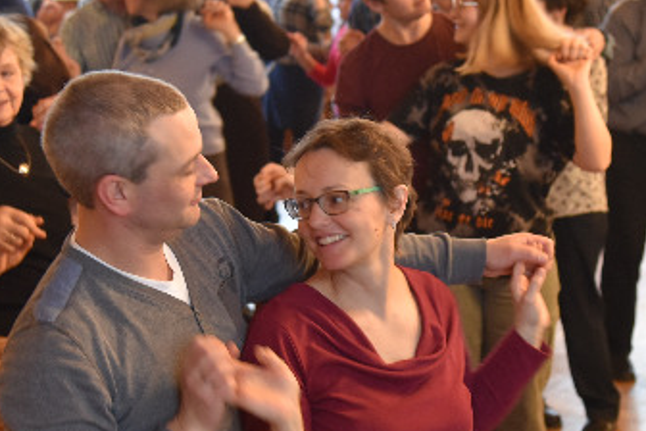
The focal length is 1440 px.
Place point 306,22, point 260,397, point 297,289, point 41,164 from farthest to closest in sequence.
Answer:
point 306,22 → point 41,164 → point 297,289 → point 260,397

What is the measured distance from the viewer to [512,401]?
2202 mm

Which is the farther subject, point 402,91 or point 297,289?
point 402,91

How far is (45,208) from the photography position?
9.67 ft

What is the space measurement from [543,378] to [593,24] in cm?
310

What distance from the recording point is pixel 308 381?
2.01 meters

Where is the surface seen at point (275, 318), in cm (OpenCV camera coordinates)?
(-7, 15, 205)

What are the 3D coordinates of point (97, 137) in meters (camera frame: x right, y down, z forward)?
(-0.28, -0.10, 1.83)

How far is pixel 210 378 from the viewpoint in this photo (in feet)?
5.57

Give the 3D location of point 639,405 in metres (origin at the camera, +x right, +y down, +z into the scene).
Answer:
(1.09, 0.66, 4.95)

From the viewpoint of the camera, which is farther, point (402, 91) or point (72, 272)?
point (402, 91)

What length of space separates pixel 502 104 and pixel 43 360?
2201 mm

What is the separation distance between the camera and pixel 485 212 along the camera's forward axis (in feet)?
12.3

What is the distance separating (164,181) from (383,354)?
1.49 feet

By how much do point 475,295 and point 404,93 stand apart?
0.64 metres

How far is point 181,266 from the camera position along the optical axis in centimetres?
199

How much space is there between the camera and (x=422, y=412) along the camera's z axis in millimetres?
2045

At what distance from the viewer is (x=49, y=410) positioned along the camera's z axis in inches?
68.8

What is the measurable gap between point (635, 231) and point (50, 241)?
2616 mm

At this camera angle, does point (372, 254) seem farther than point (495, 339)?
No

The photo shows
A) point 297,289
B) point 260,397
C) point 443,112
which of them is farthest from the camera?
point 443,112

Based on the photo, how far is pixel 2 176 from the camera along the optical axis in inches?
115

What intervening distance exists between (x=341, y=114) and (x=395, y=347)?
223 cm
